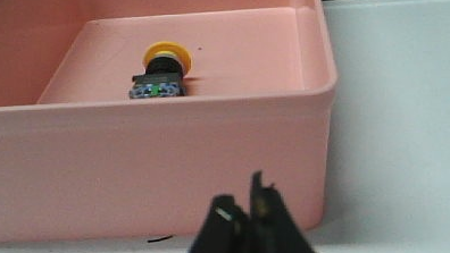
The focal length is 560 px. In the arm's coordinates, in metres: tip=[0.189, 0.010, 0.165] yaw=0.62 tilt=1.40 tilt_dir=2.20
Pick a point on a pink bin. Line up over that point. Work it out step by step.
Pink bin: at (11, 119)
Going straight down, the gripper lands: below the image
Gap right in the image ≈ -0.120 m
Gap up in the image ≈ 0.142 m
Image right, in the arm's axes = (cos(yaw), sin(yaw)) = (cos(0.62), sin(0.62)) = (0.814, 0.581)
Image up, in the arm's axes = (-sin(yaw), cos(yaw)) = (-0.581, 0.814)
Move = gap right × image right + gap up × image up = -0.120 × (0.814, 0.581) + 0.142 × (-0.581, 0.814) = (-0.180, 0.046) m
Target = tip + move = (0.189, 0.010) + (-0.180, 0.046) = (0.009, 0.056) m
Distance to move = √((-0.180)² + 0.046²) = 0.186 m
Lined up before moving (within 0.02 m)? 0.186 ≥ 0.02, so no
